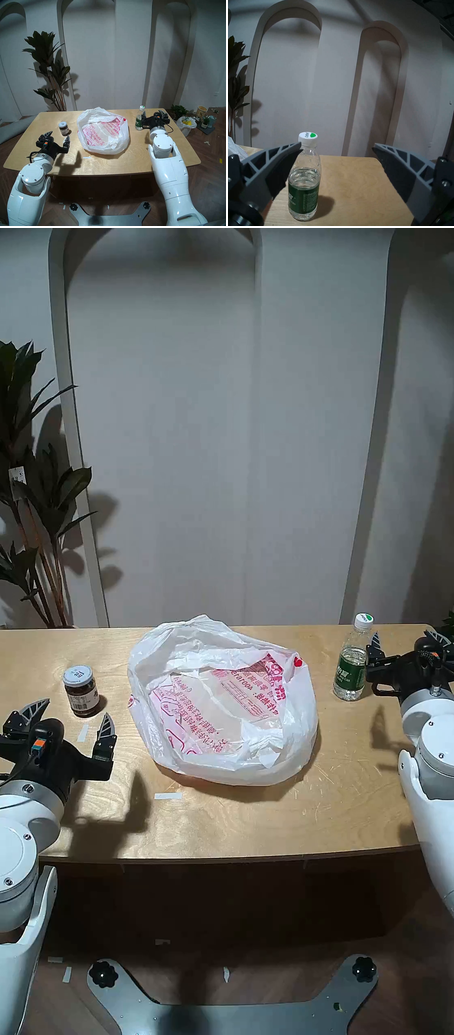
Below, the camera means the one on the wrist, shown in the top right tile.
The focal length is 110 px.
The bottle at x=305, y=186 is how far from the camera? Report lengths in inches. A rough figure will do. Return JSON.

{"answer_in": 7}

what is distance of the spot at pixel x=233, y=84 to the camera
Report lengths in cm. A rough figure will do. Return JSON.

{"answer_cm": 102}

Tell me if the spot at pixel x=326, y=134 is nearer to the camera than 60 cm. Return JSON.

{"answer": false}

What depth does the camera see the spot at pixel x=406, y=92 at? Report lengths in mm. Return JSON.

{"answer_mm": 1589}

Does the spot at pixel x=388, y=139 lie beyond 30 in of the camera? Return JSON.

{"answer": true}

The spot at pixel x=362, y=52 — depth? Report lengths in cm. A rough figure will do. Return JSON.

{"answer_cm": 156}

